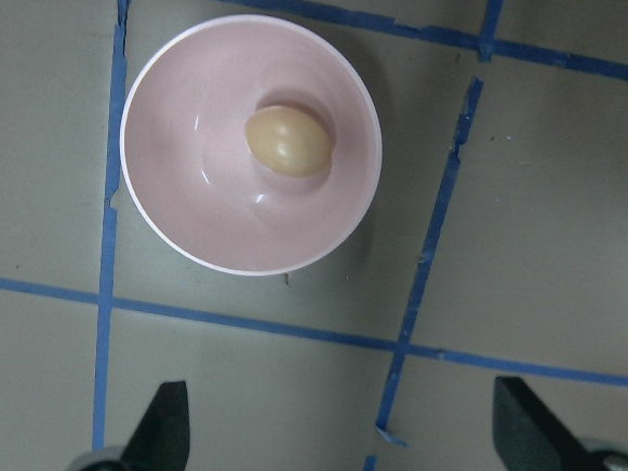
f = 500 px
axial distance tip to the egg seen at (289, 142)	16.5cm.
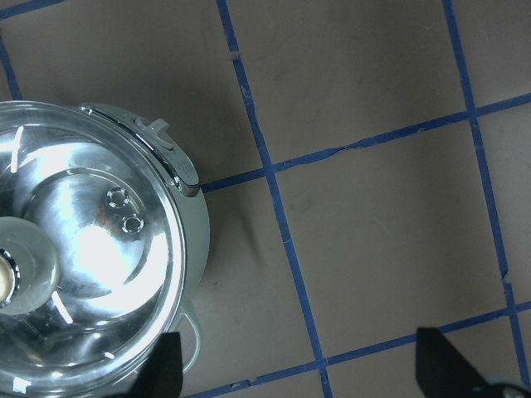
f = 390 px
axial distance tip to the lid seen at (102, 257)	22.9cm.
